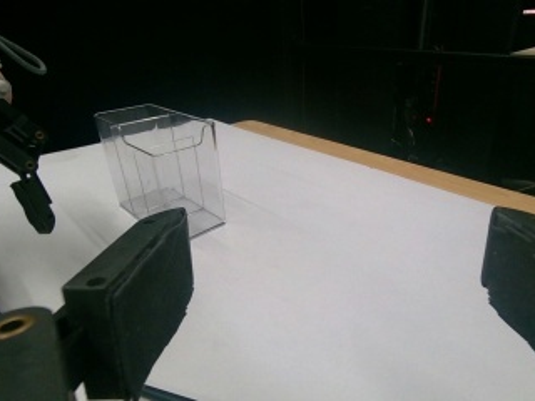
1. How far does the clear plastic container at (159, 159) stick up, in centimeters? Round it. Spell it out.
Ten centimetres
